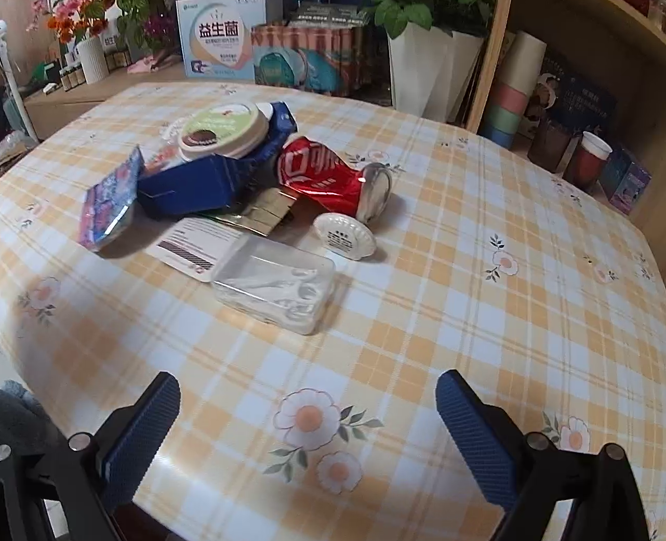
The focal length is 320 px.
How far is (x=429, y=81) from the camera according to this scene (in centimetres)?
45.4

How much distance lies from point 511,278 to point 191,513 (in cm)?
31.5

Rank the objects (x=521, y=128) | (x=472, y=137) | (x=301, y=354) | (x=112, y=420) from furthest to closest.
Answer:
(x=521, y=128)
(x=472, y=137)
(x=301, y=354)
(x=112, y=420)

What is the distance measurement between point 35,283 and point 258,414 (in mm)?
265

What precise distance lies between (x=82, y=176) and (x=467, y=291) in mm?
489

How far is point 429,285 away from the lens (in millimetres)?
254

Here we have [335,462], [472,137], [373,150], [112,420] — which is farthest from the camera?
[472,137]

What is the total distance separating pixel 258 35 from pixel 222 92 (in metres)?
0.141

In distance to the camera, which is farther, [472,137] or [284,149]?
[472,137]

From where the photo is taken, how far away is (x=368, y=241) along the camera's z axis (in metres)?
0.242

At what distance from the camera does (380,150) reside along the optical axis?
389 mm

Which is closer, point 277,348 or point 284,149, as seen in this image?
point 277,348

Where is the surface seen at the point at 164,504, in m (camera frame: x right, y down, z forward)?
(-0.100, 0.141, 0.135)

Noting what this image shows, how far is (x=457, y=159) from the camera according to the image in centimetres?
40.1

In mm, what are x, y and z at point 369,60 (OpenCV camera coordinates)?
(84, -440, 563)

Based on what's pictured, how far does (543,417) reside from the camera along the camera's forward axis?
18.6 cm

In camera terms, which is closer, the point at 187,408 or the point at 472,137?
the point at 187,408

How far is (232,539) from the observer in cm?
12.9

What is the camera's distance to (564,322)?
24.2 centimetres

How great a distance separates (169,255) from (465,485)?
0.269m

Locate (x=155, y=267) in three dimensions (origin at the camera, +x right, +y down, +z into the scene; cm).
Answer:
(-15.0, -0.4, 24.2)

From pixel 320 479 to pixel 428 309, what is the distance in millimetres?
146

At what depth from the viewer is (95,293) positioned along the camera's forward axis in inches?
8.61
